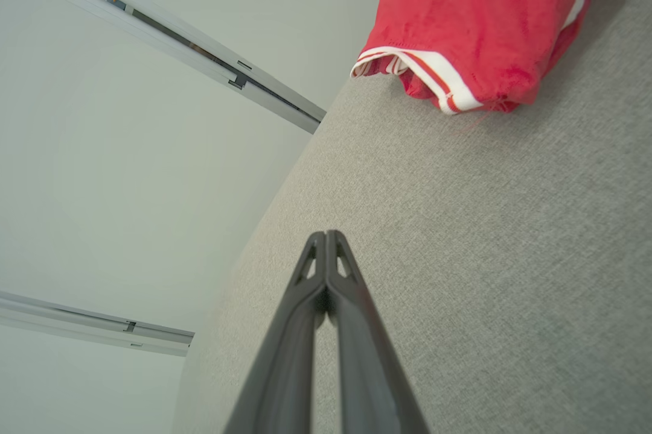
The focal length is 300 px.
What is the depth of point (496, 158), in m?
0.17
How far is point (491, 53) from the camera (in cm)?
15.5
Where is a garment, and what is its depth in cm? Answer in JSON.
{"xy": [470, 50], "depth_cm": 16.5}
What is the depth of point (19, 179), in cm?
80.6
